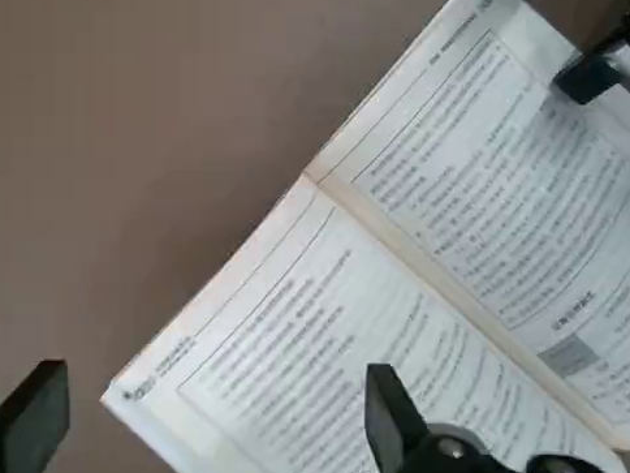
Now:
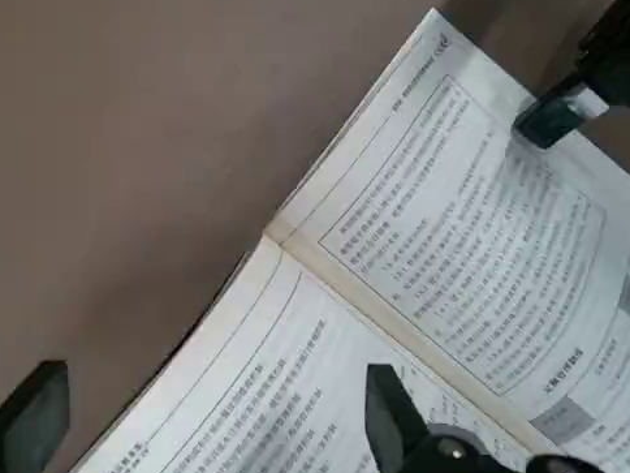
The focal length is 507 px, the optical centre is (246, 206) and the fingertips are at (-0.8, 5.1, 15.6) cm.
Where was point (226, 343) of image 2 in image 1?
[263, 262]
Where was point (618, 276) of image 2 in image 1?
out of view
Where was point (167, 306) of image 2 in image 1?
[216, 232]
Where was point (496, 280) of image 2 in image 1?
[515, 226]
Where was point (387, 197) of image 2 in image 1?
[417, 144]
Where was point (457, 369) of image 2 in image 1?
[471, 302]
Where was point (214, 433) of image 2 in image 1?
[249, 333]
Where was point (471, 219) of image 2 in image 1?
[497, 168]
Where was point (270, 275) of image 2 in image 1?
[304, 208]
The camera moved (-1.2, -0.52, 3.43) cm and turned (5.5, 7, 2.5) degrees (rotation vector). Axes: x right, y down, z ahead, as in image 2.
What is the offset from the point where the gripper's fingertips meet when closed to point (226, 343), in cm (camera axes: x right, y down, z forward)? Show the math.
Same point in image 1: (263, 262)
Lens distortion: small
Without the rotation = (263, 262) rotated by (-5.5, -7, -2.5) degrees = (204, 313)
Shift in y = 313 − 343 = -30 px
Pixels from centre = 313 − 206 = 107 px
Depth = (focal length × move down − pixels from centre × move ahead) ÷ shift = (507 × (-0.52) − 107 × 3.43) ÷ (-30) = (-263.64 − 367.01) ÷ (-30) = -630.65 ÷ (-30) = 21.0 cm
Right of the camera = (x − centre x) × depth ÷ focal length = (226 − 246) × 21.0 ÷ 507 = -0.8 cm
Down from the camera = (y − centre y) × depth ÷ focal length = (343 − 206) × 21.0 ÷ 507 = 5.7 cm
Offset = (right, down, depth) − fingertips = (-0.8, 5.7, 21.0) − (-0.8, 5.1, 15.6) = (0.0, 0.6, 5.4) cm
Between the fingers? no
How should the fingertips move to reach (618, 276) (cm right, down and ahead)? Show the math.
Same point in image 1: out of view, so can't triangulate
Depth by eye ≈ 26.1 cm
Right of the camera ≈ 19.4 cm
Down from the camera ≈ 3.7 cm
Offset = (right, down, depth) − fingertips = (19.4, 3.7, 26.1) − (-0.8, 5.1, 15.6) = (20.2, -1.4, 10.5) cm
Between the fingers? no
